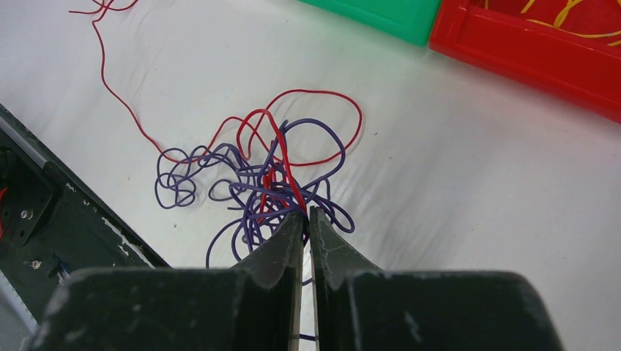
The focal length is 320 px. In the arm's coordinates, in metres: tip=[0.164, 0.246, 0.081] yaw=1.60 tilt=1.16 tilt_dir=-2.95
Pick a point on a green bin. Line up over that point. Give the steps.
Green bin: pixel (404, 17)
Spot straight below the gripper: (344, 225)
Gap right in the image ≈ 0.051 m
Gap up in the image ≈ 0.122 m
Image right, in the arm's axes = (cos(yaw), sin(yaw)) = (cos(1.60), sin(1.60)) = (-0.029, 1.000)
Image up, in the arm's axes = (-sin(yaw), cos(yaw)) = (-1.000, -0.029)
Move = gap right × image right + gap up × image up = 0.051 × (-0.029, 1.000) + 0.122 × (-1.000, -0.029) = (-0.123, 0.047) m
Goal = tip + move = (0.164, 0.246) + (-0.123, 0.047) = (0.041, 0.293) m
Distance to move = √((-0.123)² + 0.047²) = 0.132 m
Already lined up (within 0.02 m)? 0.132 ≥ 0.02, so no
